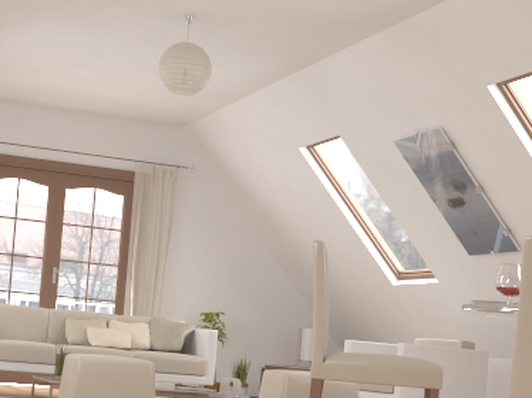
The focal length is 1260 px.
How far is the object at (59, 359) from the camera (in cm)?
863.6
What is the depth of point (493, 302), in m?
5.690
